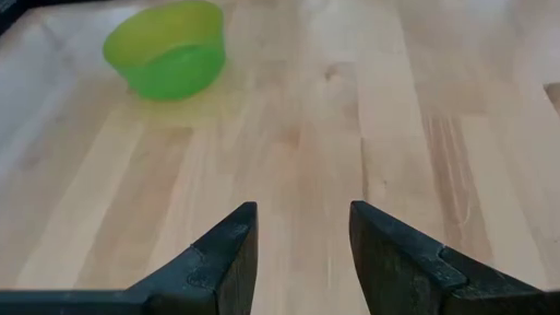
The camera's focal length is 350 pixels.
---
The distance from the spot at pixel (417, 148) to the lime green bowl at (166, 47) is 0.282m.
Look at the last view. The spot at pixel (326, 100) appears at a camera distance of 0.305m.
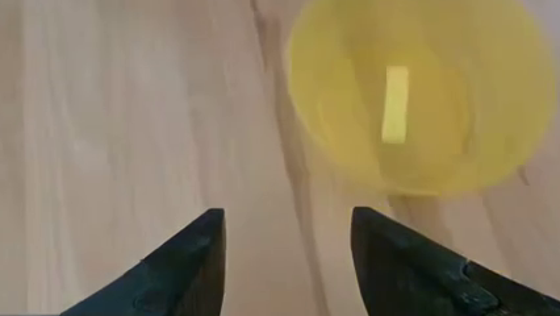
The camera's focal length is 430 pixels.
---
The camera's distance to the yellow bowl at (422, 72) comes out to 0.237m.
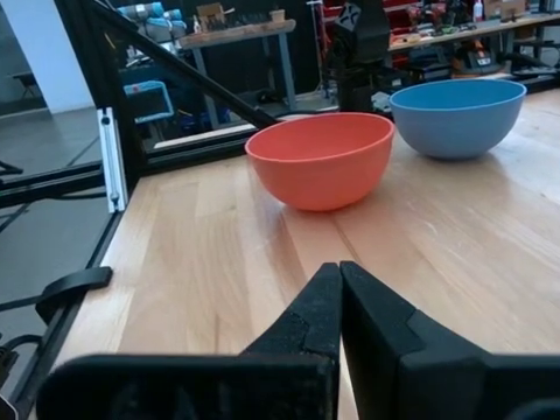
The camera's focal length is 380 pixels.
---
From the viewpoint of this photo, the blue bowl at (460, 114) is 0.370m away.
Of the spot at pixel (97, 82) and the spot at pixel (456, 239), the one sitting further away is the spot at pixel (97, 82).
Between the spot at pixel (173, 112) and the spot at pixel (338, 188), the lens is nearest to the spot at pixel (338, 188).
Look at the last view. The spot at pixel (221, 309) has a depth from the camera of 0.279m.
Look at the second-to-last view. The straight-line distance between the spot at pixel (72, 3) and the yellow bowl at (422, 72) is 0.209m.
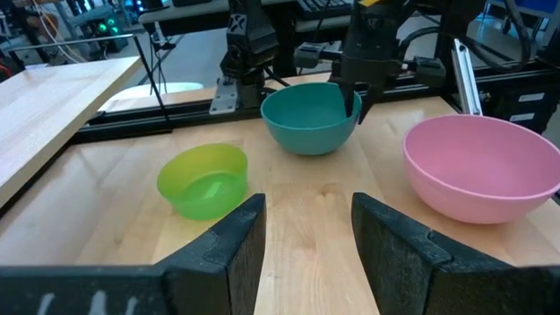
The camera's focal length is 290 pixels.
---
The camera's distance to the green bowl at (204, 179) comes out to 0.429m.
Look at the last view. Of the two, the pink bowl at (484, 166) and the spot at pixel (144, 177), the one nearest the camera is the pink bowl at (484, 166).
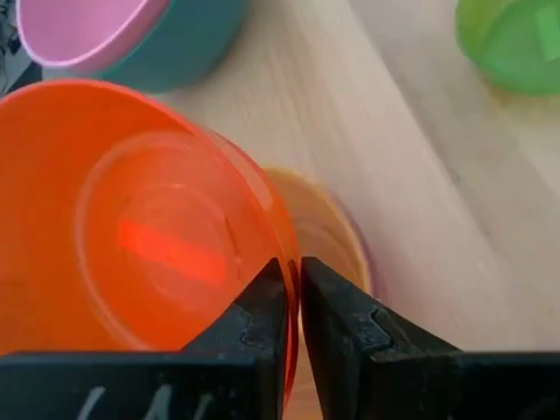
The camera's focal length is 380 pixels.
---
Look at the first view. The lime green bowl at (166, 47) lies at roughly 0.386m from the camera.
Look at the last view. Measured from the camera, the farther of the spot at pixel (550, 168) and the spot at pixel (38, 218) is the spot at pixel (550, 168).
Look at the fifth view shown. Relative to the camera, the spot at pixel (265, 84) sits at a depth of 0.227m.
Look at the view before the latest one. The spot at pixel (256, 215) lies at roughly 0.085m from the camera.
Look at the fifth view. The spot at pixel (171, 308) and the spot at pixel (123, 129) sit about 0.068m from each other.
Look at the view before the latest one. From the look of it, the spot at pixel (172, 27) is 0.819m from the camera.
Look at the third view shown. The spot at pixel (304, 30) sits 3.240m from the camera.
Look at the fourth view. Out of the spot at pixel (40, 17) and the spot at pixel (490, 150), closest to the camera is the spot at pixel (490, 150).
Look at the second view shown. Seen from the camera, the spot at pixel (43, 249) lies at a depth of 0.209m.
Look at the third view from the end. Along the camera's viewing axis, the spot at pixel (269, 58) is 2.871m out.
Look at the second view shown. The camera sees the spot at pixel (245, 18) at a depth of 0.247m.
